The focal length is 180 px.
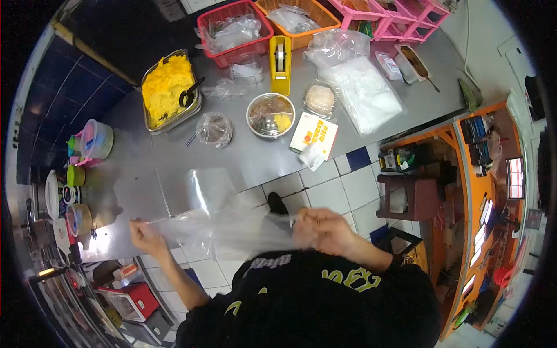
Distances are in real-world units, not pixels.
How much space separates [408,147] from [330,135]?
1066 millimetres

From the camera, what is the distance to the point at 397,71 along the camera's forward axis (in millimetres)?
502

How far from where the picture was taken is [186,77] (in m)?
0.44

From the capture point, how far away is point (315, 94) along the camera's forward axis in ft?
1.54

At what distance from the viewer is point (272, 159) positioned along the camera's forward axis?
532 mm

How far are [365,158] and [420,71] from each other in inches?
37.54

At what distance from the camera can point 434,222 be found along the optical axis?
3.413 ft

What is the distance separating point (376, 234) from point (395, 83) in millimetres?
1255

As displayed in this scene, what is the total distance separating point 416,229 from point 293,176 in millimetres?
1305

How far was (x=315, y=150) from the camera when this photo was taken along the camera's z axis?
460 mm

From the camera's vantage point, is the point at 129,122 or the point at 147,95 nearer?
the point at 147,95

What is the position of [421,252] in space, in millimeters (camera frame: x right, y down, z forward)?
(1019, 572, 884)

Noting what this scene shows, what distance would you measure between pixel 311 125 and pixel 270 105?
0.408 ft

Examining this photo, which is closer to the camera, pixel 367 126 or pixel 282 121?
pixel 282 121

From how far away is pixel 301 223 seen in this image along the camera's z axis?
9.80 inches

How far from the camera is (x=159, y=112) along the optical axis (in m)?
0.49

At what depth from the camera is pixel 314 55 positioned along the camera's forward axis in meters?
0.49

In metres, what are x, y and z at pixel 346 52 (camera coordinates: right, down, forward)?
(0.228, -0.408, 0.475)

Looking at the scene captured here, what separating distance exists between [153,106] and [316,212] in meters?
0.58

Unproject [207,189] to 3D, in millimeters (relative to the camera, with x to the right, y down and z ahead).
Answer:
(-125, 29, 292)
